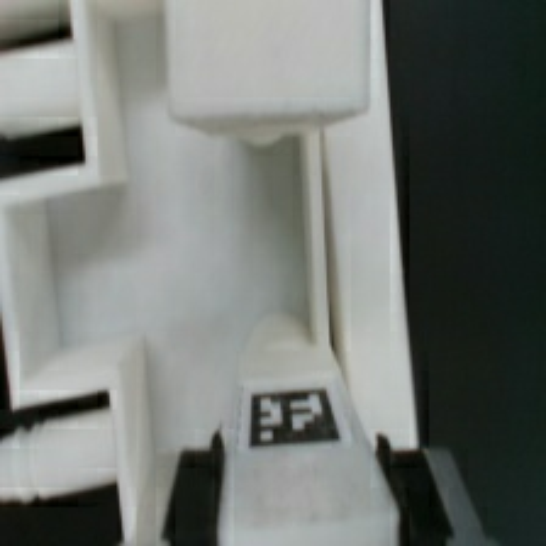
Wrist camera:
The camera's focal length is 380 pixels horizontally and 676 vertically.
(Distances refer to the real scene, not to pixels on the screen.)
distance from the spot at [18, 274] to the spot at [215, 422] is roughly 7 cm
Measured from the camera, the spot at [471, 342] is 15 cm away.
Going straight from the spot at [262, 254] to the spot at [176, 332] covers 4 cm.
From where the picture was taken, the spot at [18, 274] is about 13 cm away.
In the real scene, the spot at [471, 342] and the spot at [464, 147] are separated by 4 cm, point to point.
The image puts the spot at [215, 422] at a depth of 15 cm.
The depth at the spot at [262, 254] is 15 cm.
Along the camera's viewing axis, the spot at [464, 147] is 15 cm out.
